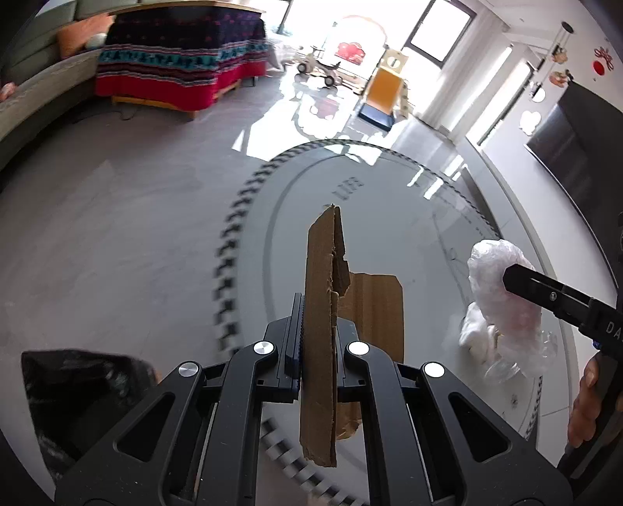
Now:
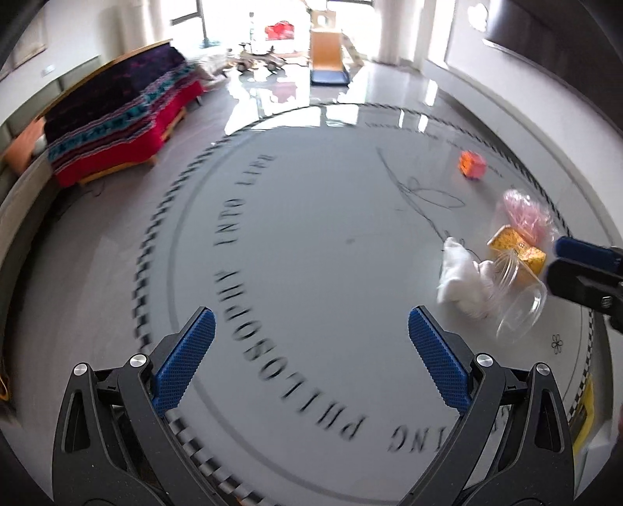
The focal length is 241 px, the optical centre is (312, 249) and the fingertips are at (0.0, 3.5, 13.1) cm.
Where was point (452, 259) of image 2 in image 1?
[474, 317]
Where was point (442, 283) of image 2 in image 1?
[465, 331]
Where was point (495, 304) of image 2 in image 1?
[491, 356]
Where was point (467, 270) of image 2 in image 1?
[483, 328]
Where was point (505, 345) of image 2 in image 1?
[488, 386]
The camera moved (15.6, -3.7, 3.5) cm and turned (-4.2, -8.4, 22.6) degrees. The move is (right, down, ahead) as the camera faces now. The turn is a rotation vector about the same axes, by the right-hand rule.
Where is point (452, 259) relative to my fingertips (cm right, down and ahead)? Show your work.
In image 1: (474, 317)
Lens distortion: too large to triangulate
Depth ≈ 22.4 cm
Right of the camera ≈ 14.8 cm
Down from the camera ≈ 1.0 cm
From the fingertips = (right, down, depth) - fingertips = (14.8, 1.0, 22.4) - (0.0, 3.5, 13.1) = (14.8, -2.5, 9.3) cm
If I closed now, would that point be between the fingertips? no
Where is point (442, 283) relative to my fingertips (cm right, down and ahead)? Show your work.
In image 1: (465, 331)
Lens distortion: too large to triangulate
Depth ≈ 22.1 cm
Right of the camera ≈ 13.4 cm
Down from the camera ≈ 3.6 cm
From the fingertips = (right, down, depth) - fingertips = (13.4, 3.6, 22.1) - (0.0, 3.5, 13.1) = (13.4, 0.1, 9.0) cm
If I closed now, would that point be between the fingertips? no
